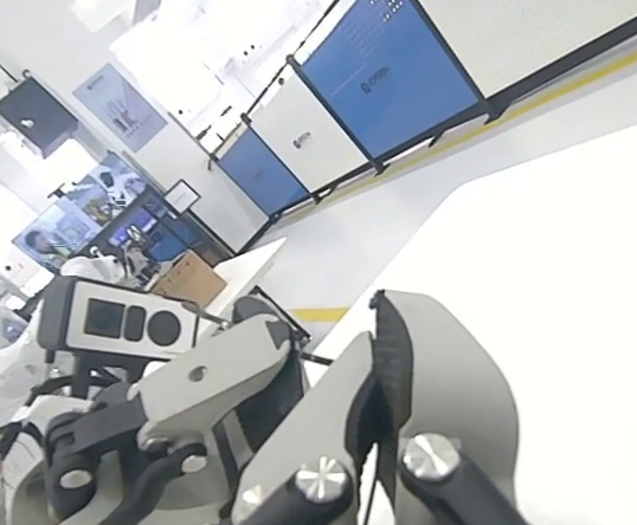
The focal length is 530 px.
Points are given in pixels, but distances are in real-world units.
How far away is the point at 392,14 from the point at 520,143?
1046 millimetres

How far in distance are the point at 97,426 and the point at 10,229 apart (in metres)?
5.665

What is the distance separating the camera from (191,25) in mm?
5719

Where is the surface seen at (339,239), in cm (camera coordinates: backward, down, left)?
(-354.1, -12.4, -17.0)

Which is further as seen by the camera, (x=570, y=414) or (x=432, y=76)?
(x=432, y=76)

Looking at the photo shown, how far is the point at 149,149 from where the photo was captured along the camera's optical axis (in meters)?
4.355

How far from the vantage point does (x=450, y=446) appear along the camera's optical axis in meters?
0.083

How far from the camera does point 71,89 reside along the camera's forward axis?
4.079 meters

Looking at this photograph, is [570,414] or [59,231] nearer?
[570,414]

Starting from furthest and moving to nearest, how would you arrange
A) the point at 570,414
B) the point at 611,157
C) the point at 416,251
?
the point at 416,251, the point at 611,157, the point at 570,414

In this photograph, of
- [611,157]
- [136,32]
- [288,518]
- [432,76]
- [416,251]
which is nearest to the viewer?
[288,518]

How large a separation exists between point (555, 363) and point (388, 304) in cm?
25.2

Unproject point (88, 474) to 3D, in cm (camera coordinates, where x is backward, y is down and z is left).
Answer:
(-19.0, 7.4, 7.7)

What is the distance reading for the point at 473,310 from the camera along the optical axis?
451mm

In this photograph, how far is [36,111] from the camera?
13.678 ft

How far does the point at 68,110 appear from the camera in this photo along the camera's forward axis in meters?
4.184

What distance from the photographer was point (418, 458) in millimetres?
85

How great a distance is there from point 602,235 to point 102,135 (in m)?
4.283

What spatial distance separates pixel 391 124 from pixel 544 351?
11.027 ft

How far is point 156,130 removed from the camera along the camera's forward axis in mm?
4375

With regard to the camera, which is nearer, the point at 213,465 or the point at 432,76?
the point at 213,465

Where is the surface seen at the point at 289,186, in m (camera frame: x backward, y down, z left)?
(-4.814, -0.620, 0.196)
